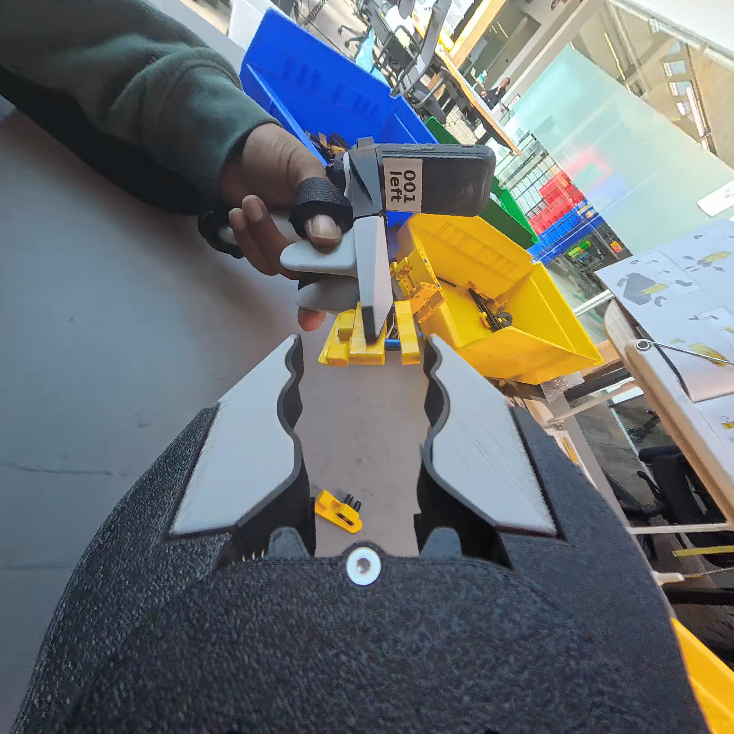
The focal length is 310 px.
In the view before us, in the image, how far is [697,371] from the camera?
0.284 m

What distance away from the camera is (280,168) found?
0.199 m

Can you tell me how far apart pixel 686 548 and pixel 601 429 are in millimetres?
1319

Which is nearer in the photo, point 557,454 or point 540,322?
point 557,454

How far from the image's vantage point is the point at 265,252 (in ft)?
0.686

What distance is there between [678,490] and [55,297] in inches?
100.58

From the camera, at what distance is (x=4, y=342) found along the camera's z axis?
15.2 cm

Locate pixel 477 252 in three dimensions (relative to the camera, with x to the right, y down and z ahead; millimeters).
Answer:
(174, -180, 485)

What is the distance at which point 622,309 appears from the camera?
0.348 metres

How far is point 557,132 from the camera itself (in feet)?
14.345

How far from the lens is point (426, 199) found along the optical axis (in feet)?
0.779

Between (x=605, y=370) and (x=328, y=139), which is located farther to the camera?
(x=605, y=370)

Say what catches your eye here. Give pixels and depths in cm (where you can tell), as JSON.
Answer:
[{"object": "yellow bin", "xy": [496, 302]}, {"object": "yellow beam assembly", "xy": [368, 355], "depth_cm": 14.1}, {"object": "blue bin", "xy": [317, 95], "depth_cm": 43.2}]

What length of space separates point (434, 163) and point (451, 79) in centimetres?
361.5

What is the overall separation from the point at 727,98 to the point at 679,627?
214.67 inches

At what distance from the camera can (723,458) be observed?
0.258 m

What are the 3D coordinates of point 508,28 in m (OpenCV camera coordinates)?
(2.178, -5.205, 4.735)
